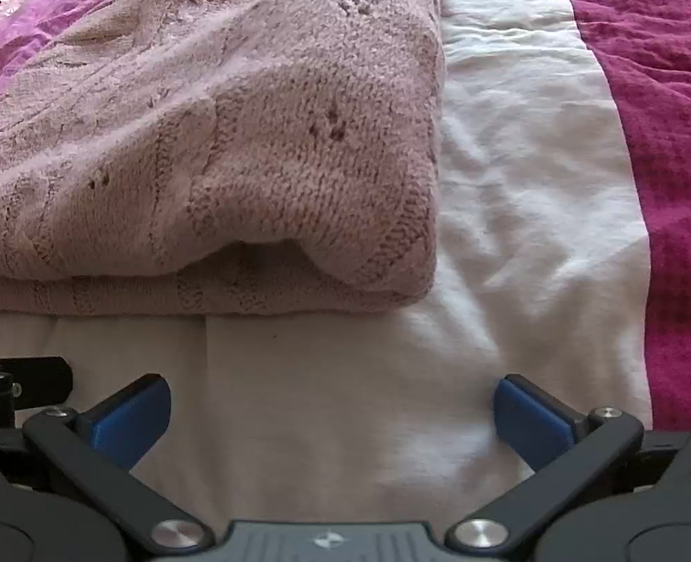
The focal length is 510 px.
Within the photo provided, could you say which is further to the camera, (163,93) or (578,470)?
(163,93)

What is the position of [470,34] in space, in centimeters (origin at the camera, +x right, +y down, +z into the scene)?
(6.7, -13.0, 24.5)

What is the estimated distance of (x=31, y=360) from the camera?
16.4 centimetres

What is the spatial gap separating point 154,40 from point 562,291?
0.239 meters

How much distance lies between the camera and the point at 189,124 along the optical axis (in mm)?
141

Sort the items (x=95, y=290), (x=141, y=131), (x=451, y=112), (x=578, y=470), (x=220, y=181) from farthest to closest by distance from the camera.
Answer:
1. (x=451, y=112)
2. (x=95, y=290)
3. (x=141, y=131)
4. (x=220, y=181)
5. (x=578, y=470)

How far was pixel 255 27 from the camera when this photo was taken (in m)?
0.168

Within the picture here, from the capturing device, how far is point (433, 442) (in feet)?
0.476

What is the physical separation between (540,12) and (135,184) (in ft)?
0.798

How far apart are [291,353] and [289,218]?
0.189ft

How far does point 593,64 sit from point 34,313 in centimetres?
27.9

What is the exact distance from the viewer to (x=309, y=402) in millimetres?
158

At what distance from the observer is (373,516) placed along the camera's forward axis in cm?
13.7

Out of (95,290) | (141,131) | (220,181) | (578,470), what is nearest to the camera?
(578,470)

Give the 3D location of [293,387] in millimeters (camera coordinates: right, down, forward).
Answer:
(-16, 34, 161)

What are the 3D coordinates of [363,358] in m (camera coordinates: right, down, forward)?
(0.006, 0.024, 0.160)

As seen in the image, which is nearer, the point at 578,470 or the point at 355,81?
the point at 578,470

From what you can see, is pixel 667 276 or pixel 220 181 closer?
pixel 220 181

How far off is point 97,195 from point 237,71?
0.060 meters

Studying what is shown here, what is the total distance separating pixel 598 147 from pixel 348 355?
0.125 m

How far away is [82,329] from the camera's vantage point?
192 mm

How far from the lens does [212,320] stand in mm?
178

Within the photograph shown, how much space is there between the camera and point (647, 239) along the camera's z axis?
0.157 meters
